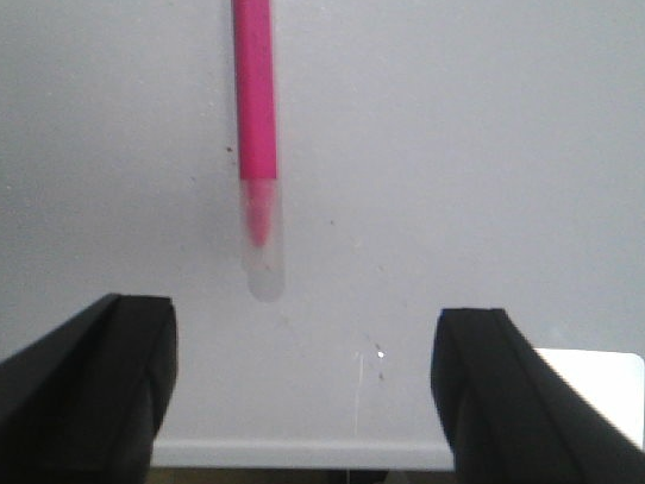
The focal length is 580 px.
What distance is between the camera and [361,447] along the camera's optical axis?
0.242 meters

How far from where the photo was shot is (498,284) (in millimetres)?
241

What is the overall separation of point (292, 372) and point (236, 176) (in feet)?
0.275

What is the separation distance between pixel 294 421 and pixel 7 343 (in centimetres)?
12.1

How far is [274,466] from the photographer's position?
0.796ft

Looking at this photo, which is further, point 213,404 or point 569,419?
point 213,404

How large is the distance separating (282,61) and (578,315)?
159mm

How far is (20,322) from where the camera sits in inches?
9.49

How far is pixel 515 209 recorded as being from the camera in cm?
24.1

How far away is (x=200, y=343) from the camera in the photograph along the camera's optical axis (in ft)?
0.794

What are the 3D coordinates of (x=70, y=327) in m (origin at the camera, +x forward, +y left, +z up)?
(0.096, 0.041, -0.014)

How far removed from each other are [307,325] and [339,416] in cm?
3.9

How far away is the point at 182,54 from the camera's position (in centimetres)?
23.9

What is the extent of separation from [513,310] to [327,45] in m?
0.133

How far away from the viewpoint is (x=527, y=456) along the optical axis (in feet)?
0.250

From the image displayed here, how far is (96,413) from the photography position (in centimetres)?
8.1

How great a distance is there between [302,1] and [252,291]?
12.2 centimetres

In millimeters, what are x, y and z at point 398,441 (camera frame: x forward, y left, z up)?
(241, -30, -80)

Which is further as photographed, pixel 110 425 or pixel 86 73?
pixel 86 73

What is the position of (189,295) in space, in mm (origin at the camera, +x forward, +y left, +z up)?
(242, 55, -22)
